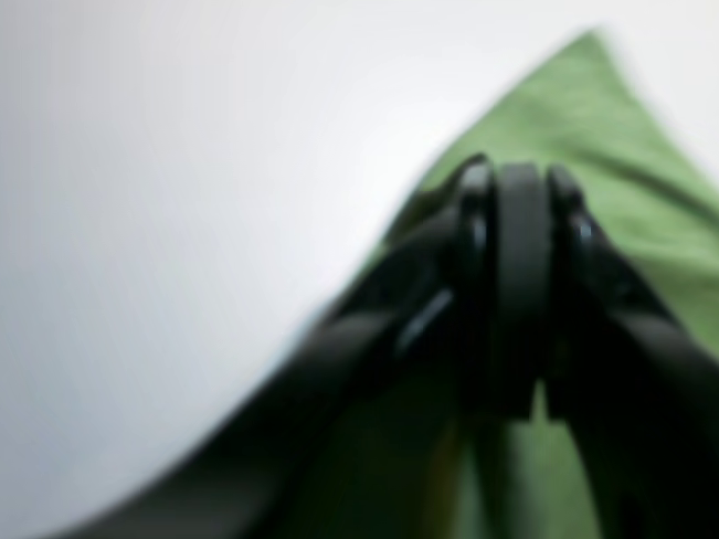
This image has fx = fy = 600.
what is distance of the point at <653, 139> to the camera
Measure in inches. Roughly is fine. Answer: 9 in
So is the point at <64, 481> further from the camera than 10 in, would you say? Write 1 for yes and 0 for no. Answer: 0
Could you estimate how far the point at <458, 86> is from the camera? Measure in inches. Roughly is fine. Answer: 8 in
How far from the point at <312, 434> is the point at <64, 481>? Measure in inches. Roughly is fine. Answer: 5 in
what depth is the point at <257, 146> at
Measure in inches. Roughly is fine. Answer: 8 in
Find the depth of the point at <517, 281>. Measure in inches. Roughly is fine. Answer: 4 in
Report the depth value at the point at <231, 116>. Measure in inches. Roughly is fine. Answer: 8 in
